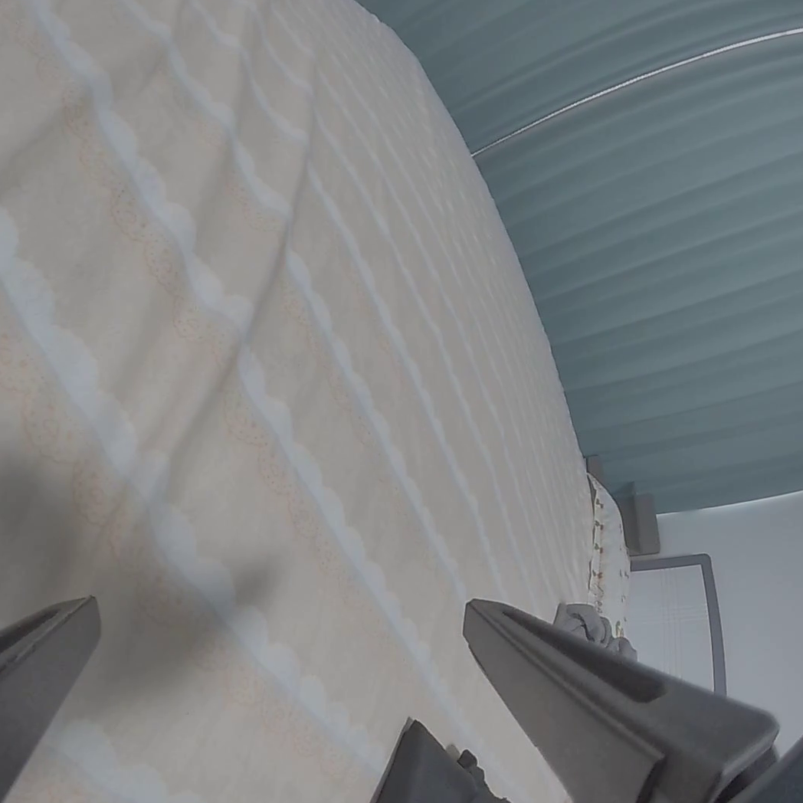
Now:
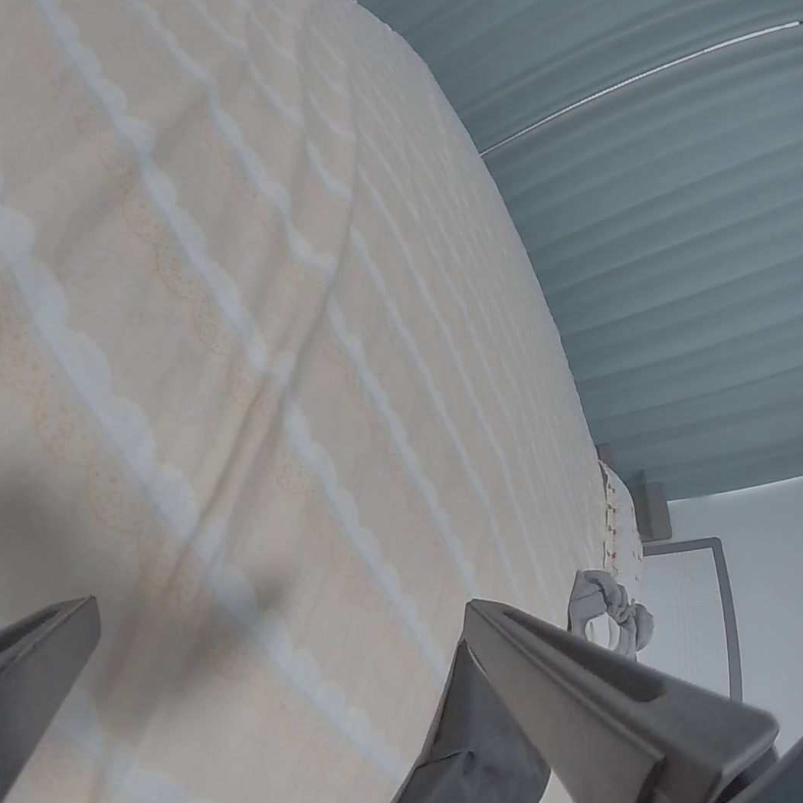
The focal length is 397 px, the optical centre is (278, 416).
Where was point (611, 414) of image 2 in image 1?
[601, 424]
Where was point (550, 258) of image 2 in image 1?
[543, 264]
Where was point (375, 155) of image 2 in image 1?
[336, 158]
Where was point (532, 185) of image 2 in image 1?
[526, 188]
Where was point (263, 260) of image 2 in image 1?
[143, 315]
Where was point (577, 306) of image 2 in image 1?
[569, 314]
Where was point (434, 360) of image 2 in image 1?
[394, 408]
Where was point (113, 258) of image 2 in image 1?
out of view
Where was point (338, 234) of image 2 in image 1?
[265, 264]
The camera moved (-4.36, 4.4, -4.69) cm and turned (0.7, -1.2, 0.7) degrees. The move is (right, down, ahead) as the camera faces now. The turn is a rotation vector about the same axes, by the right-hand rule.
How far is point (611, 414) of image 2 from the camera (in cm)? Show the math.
Same point in image 1: (601, 424)
Lens distortion: too large to triangulate
Estimated depth: about 139.2 cm
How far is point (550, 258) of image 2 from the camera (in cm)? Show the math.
Same point in image 1: (543, 264)
Lens distortion: too large to triangulate
Estimated depth: about 126.5 cm
